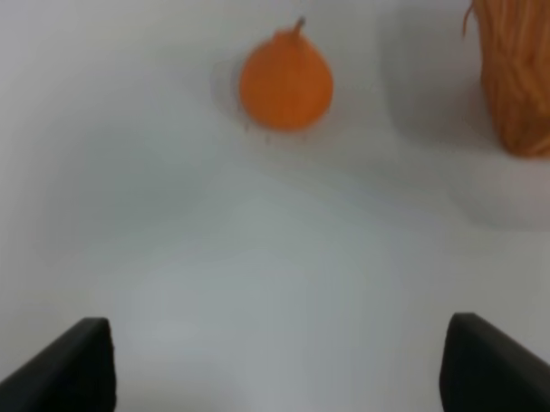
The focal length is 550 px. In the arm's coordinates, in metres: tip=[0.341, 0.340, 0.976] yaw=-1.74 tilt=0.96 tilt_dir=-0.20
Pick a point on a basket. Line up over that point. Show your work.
Basket: at (515, 26)
Where the gripper would land: below the picture
Gap right in the picture ≈ 0.197 m
Gap up in the picture ≈ 0.310 m
Picture right, in the arm's axes = (cos(yaw), sin(yaw)) = (cos(-1.74), sin(-1.74)) = (-0.168, -0.986)
Picture up, in the arm's axes = (-sin(yaw), cos(yaw)) = (0.986, -0.168)
Move = gap right · picture right + gap up · picture up = 0.197 · (-0.168, -0.986) + 0.310 · (0.986, -0.168) = (0.273, -0.246) m
New position = tip + move = (0.341, 0.340) + (0.273, -0.246) = (0.614, 0.094) m
Length of the move = √(0.273² + (-0.246)²) = 0.367 m
Lined up before moving (within 0.02 m)? 0.367 ≥ 0.02, so no
